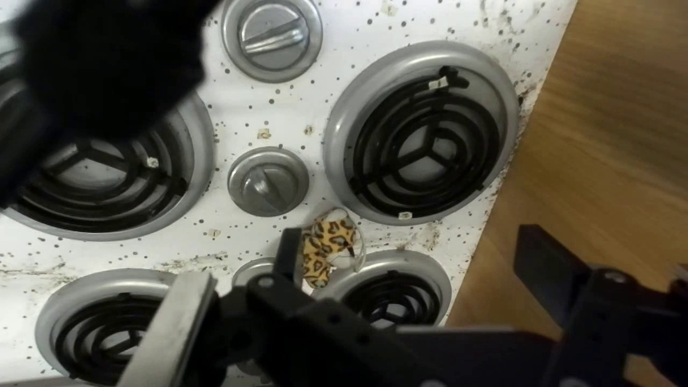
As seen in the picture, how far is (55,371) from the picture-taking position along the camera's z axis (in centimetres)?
31.7

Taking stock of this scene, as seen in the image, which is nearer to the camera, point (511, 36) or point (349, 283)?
point (511, 36)

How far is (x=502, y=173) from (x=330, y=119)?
0.452ft

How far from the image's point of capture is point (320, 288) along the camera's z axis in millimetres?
115

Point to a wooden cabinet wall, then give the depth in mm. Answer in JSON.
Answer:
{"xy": [607, 134], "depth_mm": 216}

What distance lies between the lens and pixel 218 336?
0.095m

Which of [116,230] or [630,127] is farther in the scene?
[116,230]

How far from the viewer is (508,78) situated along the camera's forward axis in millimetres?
241

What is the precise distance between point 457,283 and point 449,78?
0.652 feet

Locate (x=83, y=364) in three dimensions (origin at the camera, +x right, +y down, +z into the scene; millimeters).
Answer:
(-196, 128, 297)

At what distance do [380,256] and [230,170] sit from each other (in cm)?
13.5

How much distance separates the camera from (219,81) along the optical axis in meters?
0.215

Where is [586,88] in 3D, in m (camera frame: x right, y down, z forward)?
(0.139, -0.060, 0.226)

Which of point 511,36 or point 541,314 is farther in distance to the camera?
point 541,314

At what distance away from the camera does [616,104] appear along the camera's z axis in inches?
8.28

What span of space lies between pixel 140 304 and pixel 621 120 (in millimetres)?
322

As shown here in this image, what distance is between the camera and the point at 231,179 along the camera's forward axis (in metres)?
0.247

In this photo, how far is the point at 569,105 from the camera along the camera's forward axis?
23.6cm
